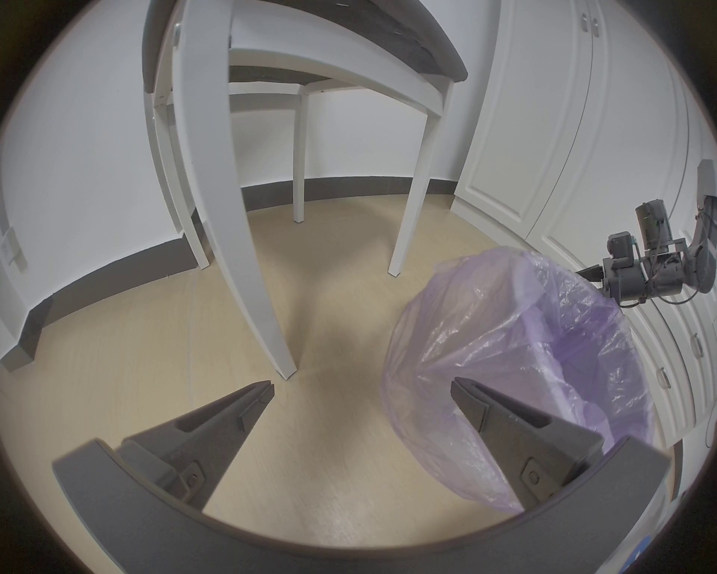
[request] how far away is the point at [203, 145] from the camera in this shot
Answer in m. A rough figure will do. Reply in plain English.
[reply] Looking through the camera, the point at [203, 145] is about 0.07m away.
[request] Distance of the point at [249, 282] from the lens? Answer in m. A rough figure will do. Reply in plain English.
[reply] The point at [249, 282] has a depth from the camera of 0.14m.
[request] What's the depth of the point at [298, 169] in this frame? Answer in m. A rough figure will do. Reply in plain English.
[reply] From where the picture was taken, the point at [298, 169] is about 0.49m away.
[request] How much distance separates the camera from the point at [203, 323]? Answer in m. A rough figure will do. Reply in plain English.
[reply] The point at [203, 323] lies at roughly 0.32m from the camera.
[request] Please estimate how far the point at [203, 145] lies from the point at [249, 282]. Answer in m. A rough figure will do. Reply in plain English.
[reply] The straight-line distance between the point at [203, 145] and the point at [249, 282] is 0.10m.
